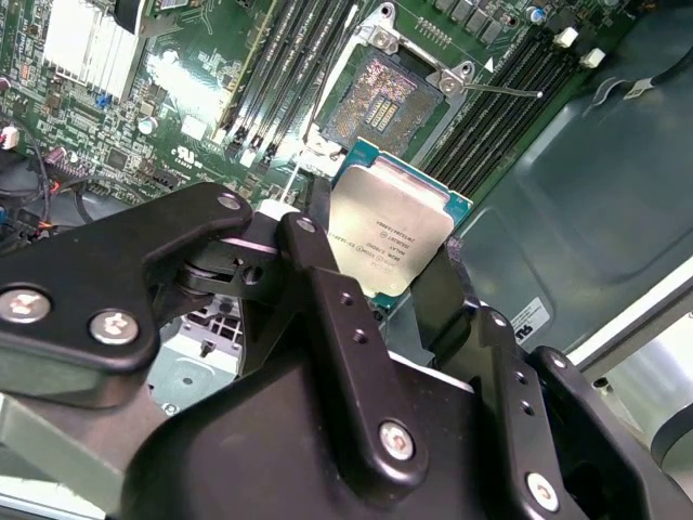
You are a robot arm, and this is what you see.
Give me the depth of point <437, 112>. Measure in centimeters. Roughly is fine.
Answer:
about 26 centimeters
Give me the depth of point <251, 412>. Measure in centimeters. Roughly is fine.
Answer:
about 6 centimeters
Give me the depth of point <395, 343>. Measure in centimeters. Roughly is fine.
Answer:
about 31 centimeters
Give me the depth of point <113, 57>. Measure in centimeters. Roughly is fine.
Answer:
about 24 centimeters
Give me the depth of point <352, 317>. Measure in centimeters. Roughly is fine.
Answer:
about 8 centimeters
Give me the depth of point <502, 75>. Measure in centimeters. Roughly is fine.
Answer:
about 24 centimeters
